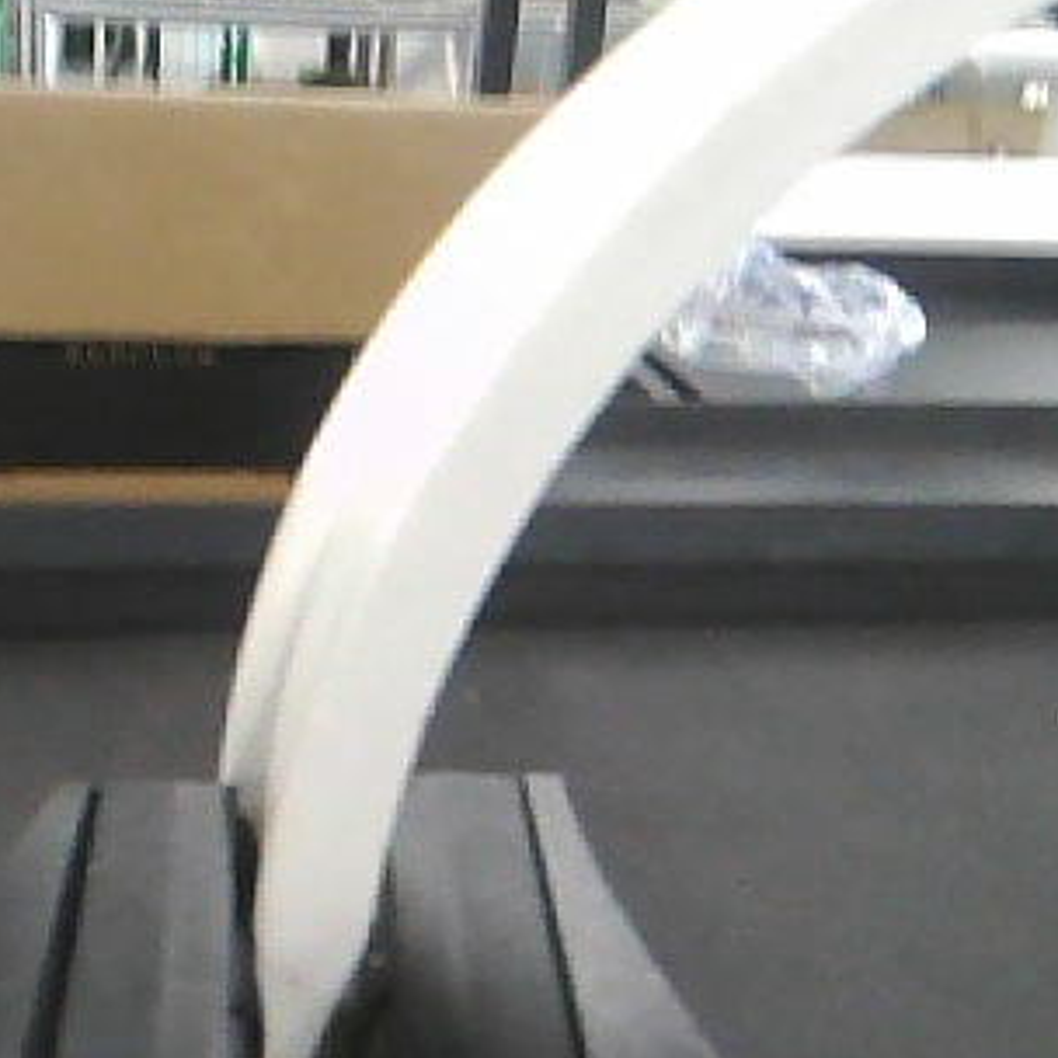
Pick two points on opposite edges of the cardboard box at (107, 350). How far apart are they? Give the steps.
Actual size ~ 21.4 cm
Edges: (107, 95), (107, 499)
Size in the image = 499 - 95 = 404 px
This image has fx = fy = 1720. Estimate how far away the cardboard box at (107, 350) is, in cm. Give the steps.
Depth = focal length * actual size / size in the image = 1720 * 21.4 / 404 = 91.1 cm
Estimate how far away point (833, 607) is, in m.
1.001
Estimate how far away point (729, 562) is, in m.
0.978
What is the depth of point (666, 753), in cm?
85.7
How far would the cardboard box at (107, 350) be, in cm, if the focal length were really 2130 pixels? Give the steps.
Depth = focal length * actual size / size in the image = 2130 * 21.4 / 404 = 112.8 cm
